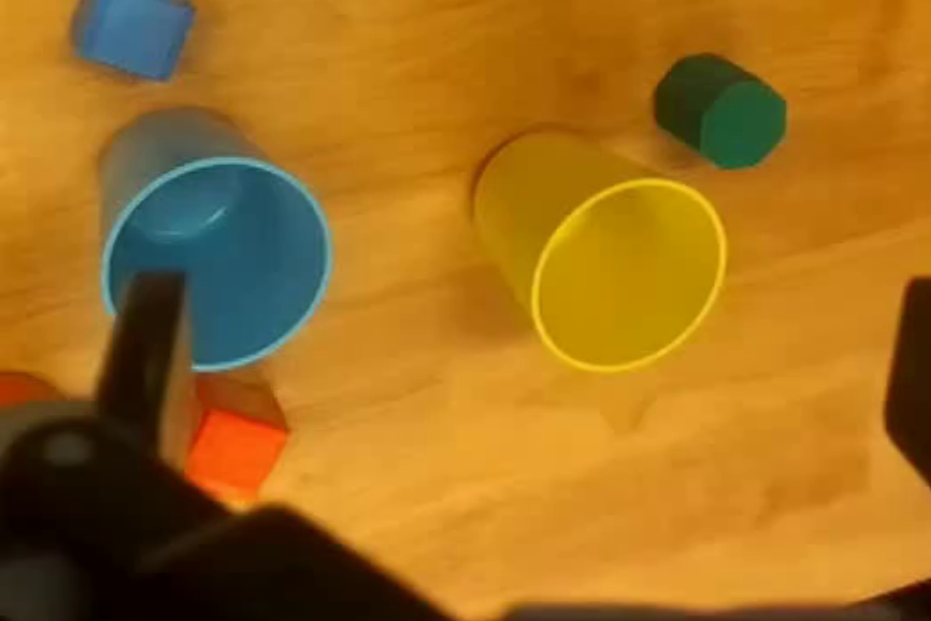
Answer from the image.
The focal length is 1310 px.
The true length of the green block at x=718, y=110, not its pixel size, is 0.052 meters.
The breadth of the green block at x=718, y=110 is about 0.036 meters.
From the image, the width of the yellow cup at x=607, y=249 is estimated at 0.097 meters.
